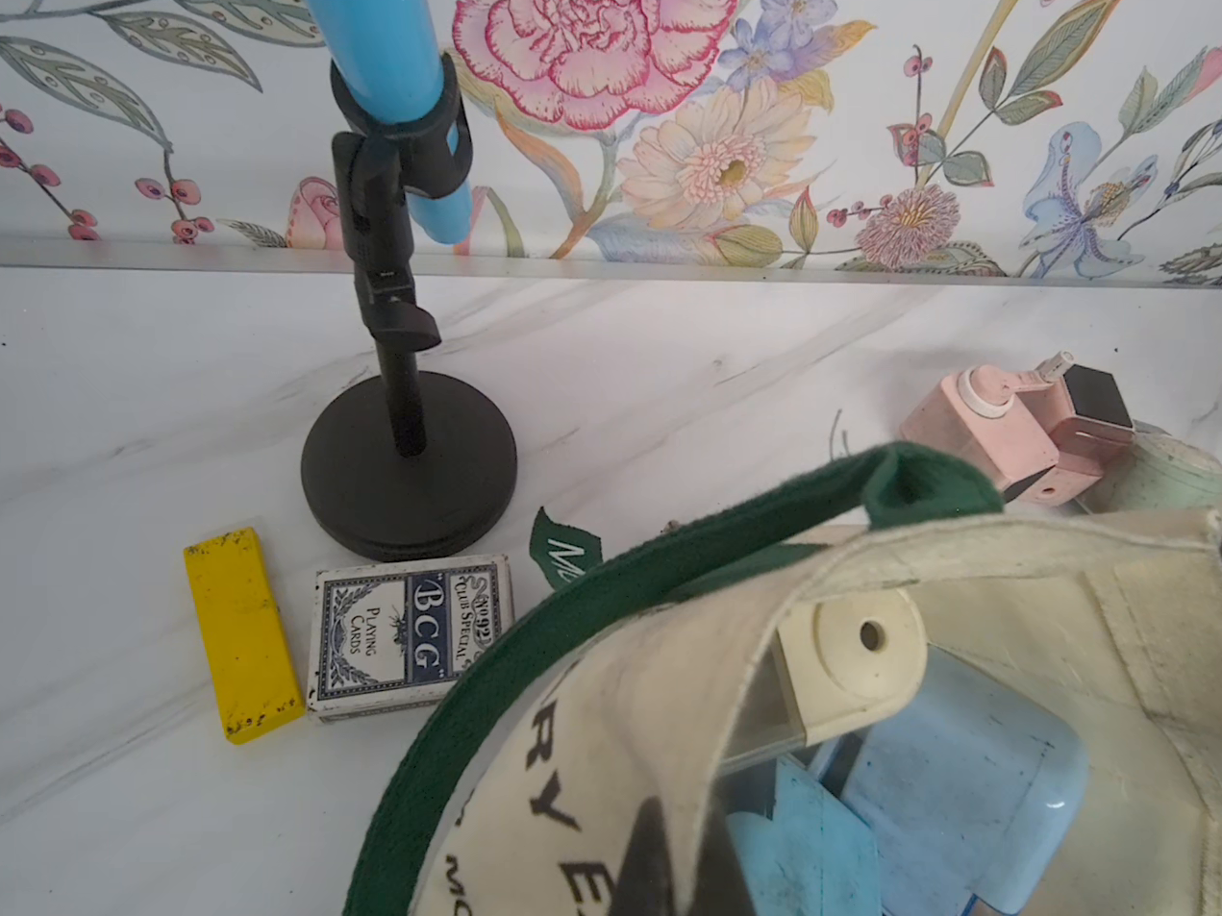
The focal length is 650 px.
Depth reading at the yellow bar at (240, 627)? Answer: 29.6 cm
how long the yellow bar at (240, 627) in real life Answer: 9.2 cm
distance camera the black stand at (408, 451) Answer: 34.5 cm
